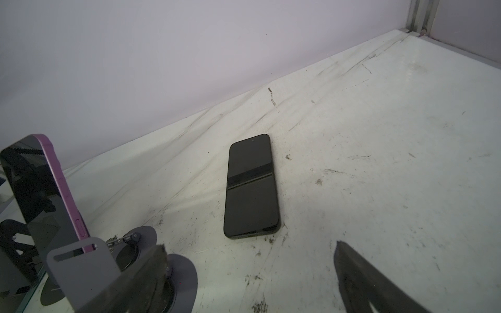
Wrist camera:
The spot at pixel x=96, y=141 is 0.8 inches above the work surface.
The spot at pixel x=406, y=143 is 0.0 inches above the work surface.
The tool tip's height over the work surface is 4.1 inches.
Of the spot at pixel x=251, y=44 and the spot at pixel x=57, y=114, the spot at pixel x=57, y=114 is higher.
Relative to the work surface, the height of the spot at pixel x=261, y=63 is 1.2 inches.
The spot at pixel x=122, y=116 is 2.1 inches above the work surface.
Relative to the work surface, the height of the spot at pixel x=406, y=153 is 0.0 inches.
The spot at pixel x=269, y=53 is 1.7 inches above the work surface.
